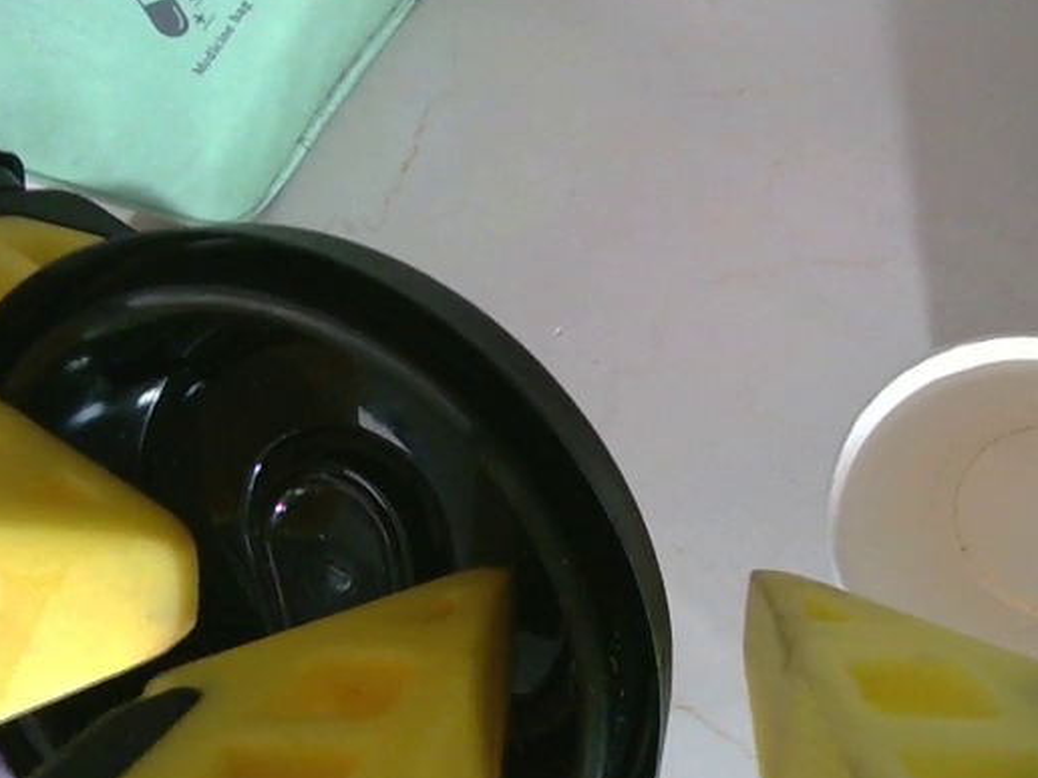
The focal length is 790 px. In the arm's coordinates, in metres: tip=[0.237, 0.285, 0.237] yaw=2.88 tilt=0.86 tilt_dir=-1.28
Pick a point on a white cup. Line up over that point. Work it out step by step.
White cup: pixel (1032, 497)
Spot straight below the gripper: (631, 608)
Gap right in the image ≈ 0.027 m
Gap up in the image ≈ 0.019 m
Image right, in the arm's axes = (cos(yaw), sin(yaw)) = (cos(2.88), sin(2.88)) = (-0.966, 0.259)
Image up, in the arm's axes = (-sin(yaw), cos(yaw)) = (-0.259, -0.966)
Move = gap right × image right + gap up × image up = 0.027 × (-0.966, 0.259) + 0.019 × (-0.259, -0.966) = (-0.031, -0.011) m
New position = tip + move = (0.237, 0.285) + (-0.031, -0.011) = (0.206, 0.274) m
Distance to move = √((-0.031)² + (-0.011)²) = 0.033 m
Lined up already (within 0.02 m)? 0.033 ≥ 0.02, so no
